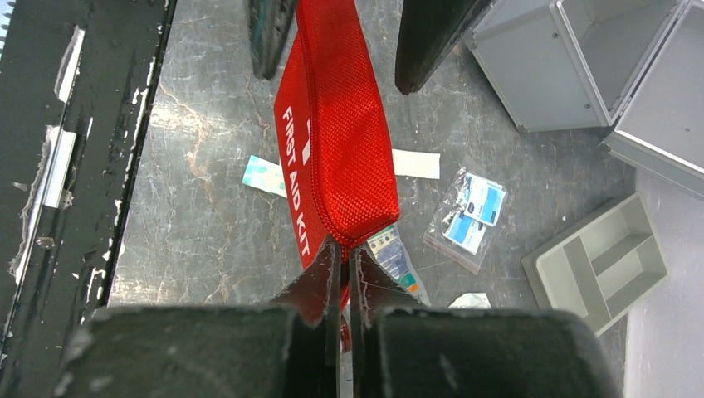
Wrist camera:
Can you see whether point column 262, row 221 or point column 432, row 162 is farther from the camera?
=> Point column 432, row 162.
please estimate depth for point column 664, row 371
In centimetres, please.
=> 52.8 cm.
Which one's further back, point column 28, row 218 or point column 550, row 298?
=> Point column 550, row 298.
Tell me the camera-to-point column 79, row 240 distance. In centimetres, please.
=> 32.2 cm.
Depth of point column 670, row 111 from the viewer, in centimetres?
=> 44.1 cm.
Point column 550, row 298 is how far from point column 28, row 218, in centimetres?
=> 57.0 cm.
